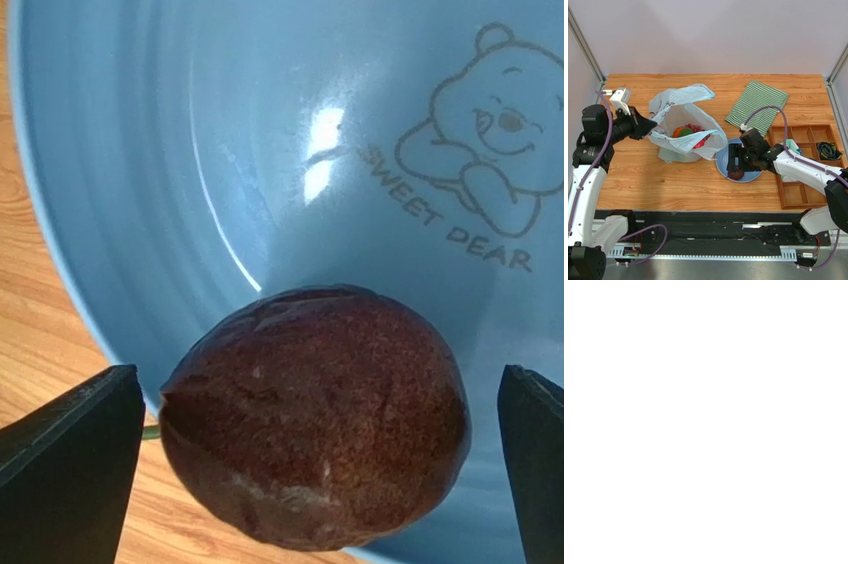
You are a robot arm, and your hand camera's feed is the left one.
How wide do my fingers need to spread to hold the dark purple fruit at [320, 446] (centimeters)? I'd estimate 6 centimetres.
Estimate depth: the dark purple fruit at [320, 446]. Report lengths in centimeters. Roughly 13 centimetres from the viewpoint.
